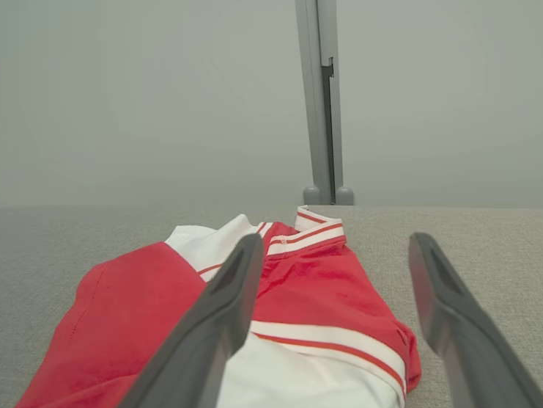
> Which is more close to camera, the garment at pixel column 301, row 329 or the spot at pixel column 291, row 1?
the garment at pixel column 301, row 329
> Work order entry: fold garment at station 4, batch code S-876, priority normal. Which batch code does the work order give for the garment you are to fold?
Batch code S-876
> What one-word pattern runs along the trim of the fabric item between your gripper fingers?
Stripes
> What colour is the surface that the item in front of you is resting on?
The surface is grey.
> Which has the lower depth value, the spot at pixel column 201, row 162 or the spot at pixel column 210, row 224?
the spot at pixel column 210, row 224
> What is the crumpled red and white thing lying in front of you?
A piece of clothing
> What's the distance to the spot at pixel column 355, row 314 from the camera position?
22.6 cm
